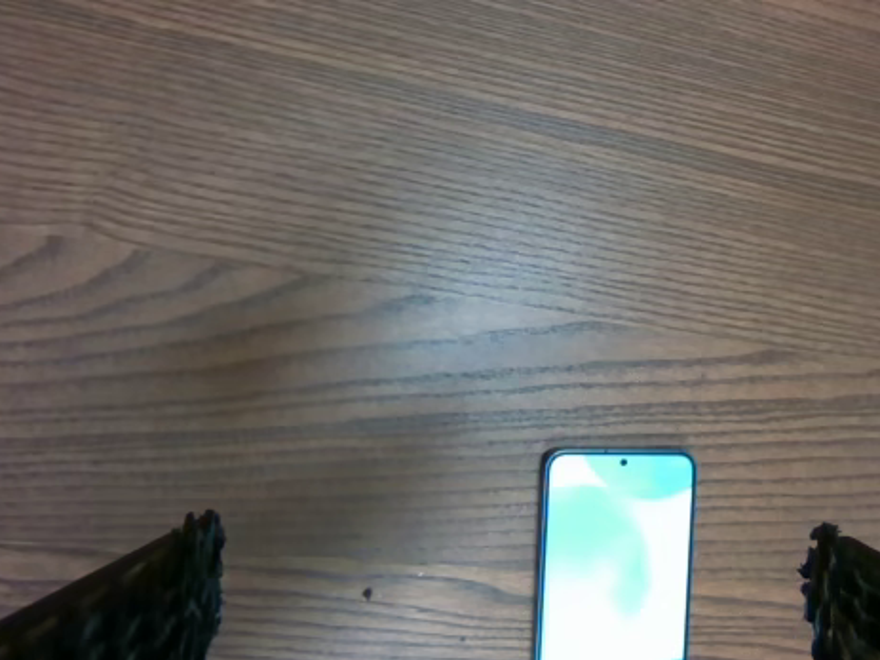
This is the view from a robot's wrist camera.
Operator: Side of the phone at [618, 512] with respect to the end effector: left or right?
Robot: right
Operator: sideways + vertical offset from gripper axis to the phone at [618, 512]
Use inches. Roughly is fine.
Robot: right: 2 in and down: 5 in
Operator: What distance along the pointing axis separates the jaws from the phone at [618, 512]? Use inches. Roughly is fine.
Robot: 6 in
